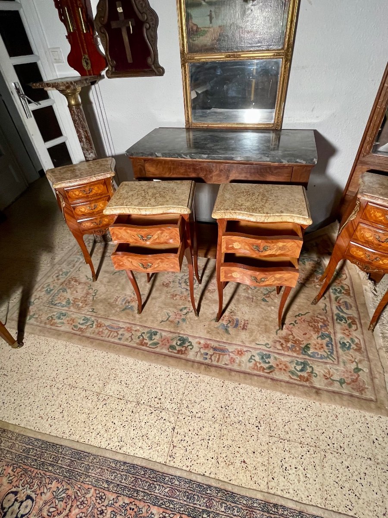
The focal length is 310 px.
Q: Depth to the marble-top console table near <225, 156>, please. Reply in plain English.
A: 165 cm, roughly.
Q: i need the depth for the gray marble tabletop near <228, 145>
Reply in plain English.
A: About 175 cm.
Q: depth of point <337, 129>
Reply in plain English.
A: It's 186 cm away.
Q: how far is the gray marble tabletop near <228, 145> from the marble-top console table near <225, 156> in real life
Reply in plain English.
A: It's about 14 cm.
Q: Which is closer to where the photo was taken from, the marble-top bedside table near <260, 236> or the mirror glass near <234, 91>? Reply in plain English.
A: The marble-top bedside table is nearer.
Q: need distance the beige marble tabletop near <262, 203> to the mirror glass near <234, 91>
Reply in plain English.
A: roughly 83 cm
Q: the depth at the beige marble tabletop near <262, 203>? Reply in plain English.
A: Approximately 146 cm.
Q: which one is more distant point <137, 389> or point <192, 173>
Reply in plain English.
A: Point <192, 173> is the farther one.
